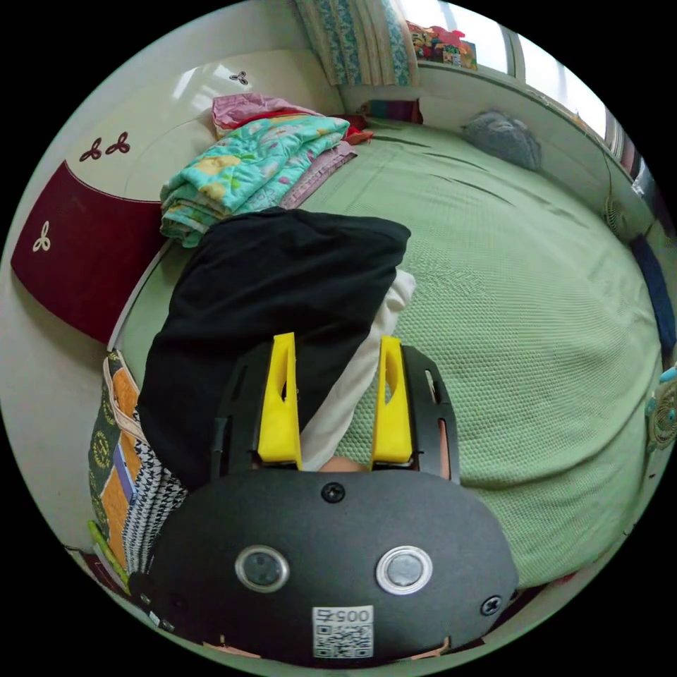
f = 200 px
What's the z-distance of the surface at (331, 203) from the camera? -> 390mm
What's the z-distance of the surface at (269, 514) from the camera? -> 39mm
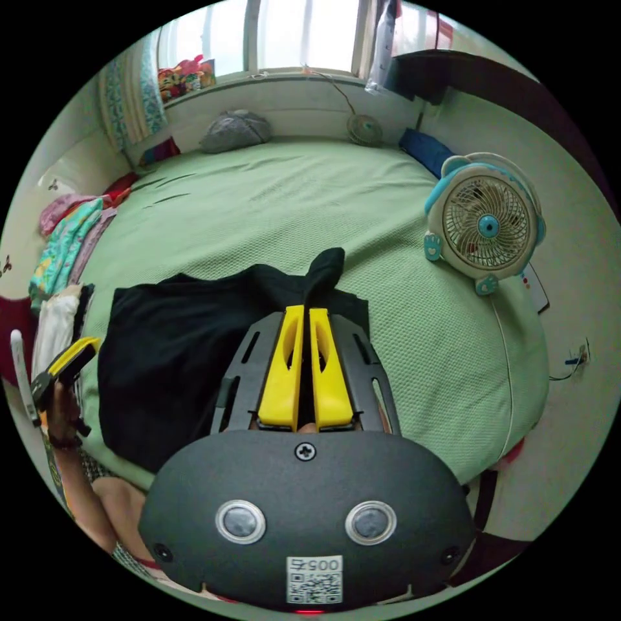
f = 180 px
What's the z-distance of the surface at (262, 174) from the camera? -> 511mm
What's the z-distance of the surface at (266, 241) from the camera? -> 340mm
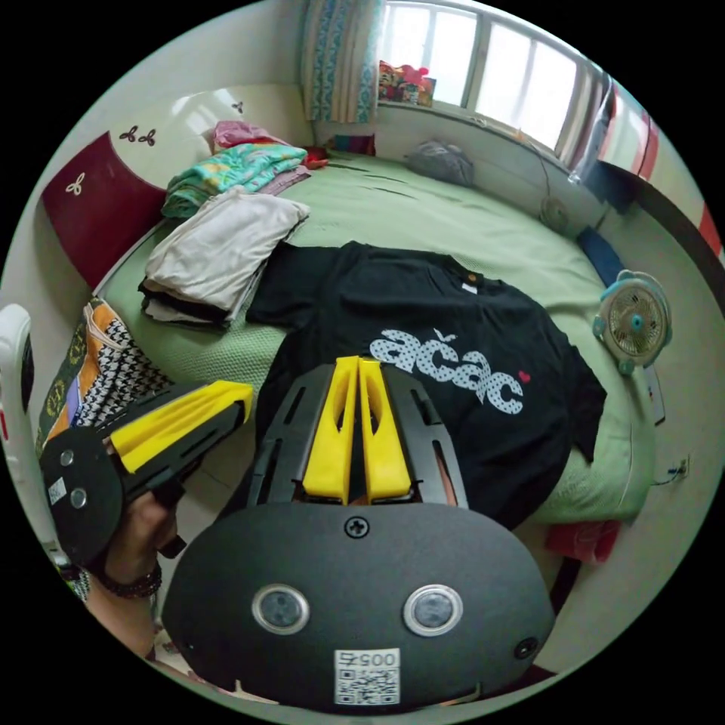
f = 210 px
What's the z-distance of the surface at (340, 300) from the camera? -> 349mm
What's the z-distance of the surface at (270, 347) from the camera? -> 314mm
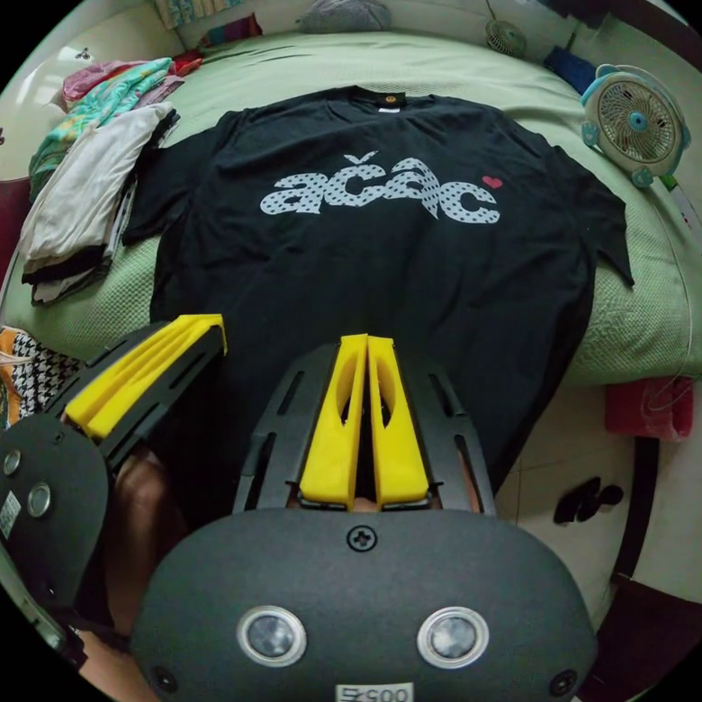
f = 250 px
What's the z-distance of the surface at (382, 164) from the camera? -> 254mm
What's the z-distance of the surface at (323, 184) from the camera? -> 257mm
